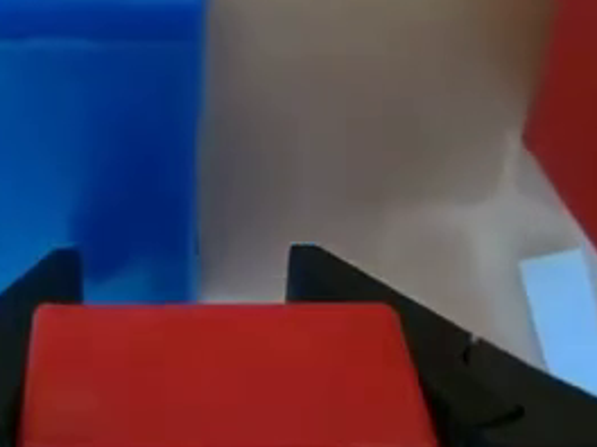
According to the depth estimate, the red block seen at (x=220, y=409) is sixty-five millimetres from the camera.
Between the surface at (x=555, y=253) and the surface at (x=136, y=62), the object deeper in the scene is the surface at (x=555, y=253).
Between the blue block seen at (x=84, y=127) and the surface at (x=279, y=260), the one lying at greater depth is the surface at (x=279, y=260).
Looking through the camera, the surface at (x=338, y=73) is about one hundred sixteen millimetres away.
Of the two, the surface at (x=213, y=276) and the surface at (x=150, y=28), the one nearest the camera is the surface at (x=150, y=28).
